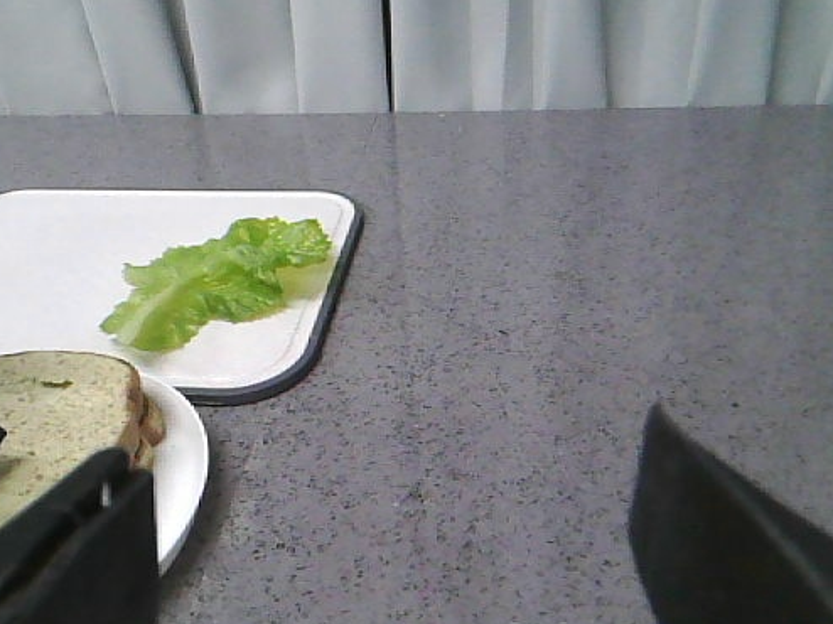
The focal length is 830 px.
(1) To check whether a tray fits between them, you run a ruler from the green lettuce at (226, 280) toward the bread at (64, 407). Which way in the picture does it point, right or left?
(A) left
(B) right
Solution: A
(2) Does the bread at (64, 407) fall inside the right half of the frame?
(A) no
(B) yes
Solution: A
